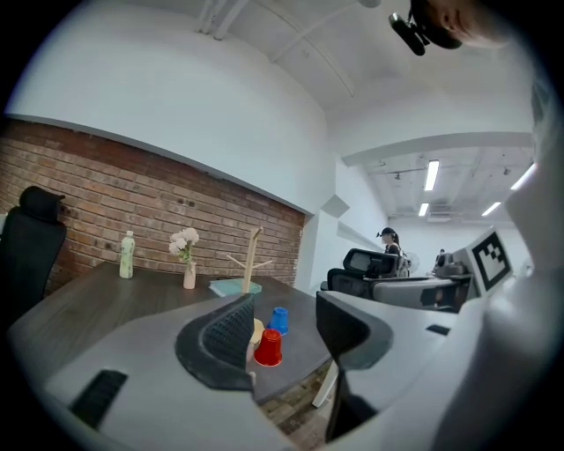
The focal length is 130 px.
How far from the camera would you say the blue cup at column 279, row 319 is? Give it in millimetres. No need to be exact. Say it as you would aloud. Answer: three hundred ninety millimetres
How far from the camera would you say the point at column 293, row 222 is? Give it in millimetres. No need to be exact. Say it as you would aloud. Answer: one thousand three hundred forty-nine millimetres
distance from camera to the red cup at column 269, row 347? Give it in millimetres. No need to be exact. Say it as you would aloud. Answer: two hundred fifty-one millimetres
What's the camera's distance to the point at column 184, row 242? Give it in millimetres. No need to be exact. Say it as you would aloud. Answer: four hundred eighty-nine millimetres
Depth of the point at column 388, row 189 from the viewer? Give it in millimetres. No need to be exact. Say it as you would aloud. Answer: three thousand one hundred eighty-eight millimetres
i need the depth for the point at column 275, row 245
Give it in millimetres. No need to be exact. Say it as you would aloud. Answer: one thousand one hundred ninety-two millimetres
